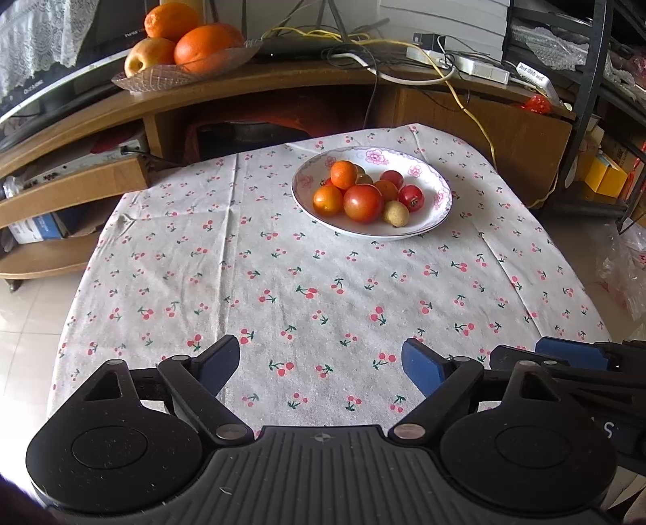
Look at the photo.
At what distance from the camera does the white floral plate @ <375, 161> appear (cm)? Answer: Roughly 39.0 centimeters.
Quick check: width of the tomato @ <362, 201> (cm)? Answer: Roughly 4.1 centimeters.
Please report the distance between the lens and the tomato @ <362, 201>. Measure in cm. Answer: Roughly 29.8 centimeters.
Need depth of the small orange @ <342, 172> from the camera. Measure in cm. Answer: Roughly 30.8 centimeters.
